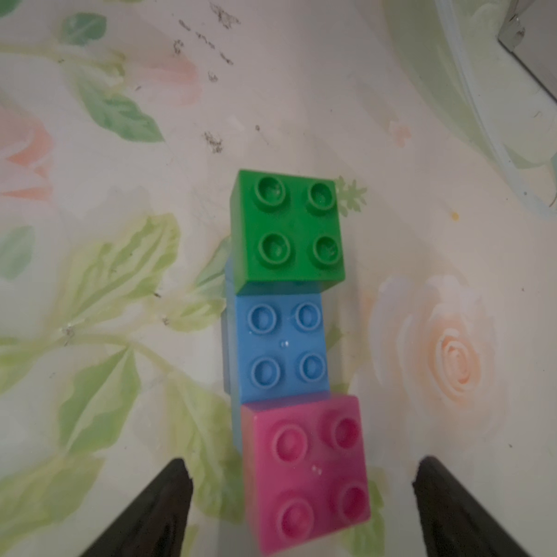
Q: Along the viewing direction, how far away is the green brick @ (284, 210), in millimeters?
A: 101
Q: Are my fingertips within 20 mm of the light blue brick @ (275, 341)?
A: No.
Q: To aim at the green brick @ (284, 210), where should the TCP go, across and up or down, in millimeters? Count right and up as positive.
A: (-7, +64)
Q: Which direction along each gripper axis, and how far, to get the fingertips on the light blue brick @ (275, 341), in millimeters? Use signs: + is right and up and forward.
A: (-11, +24, +28)
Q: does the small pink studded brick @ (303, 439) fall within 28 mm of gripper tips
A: Yes.
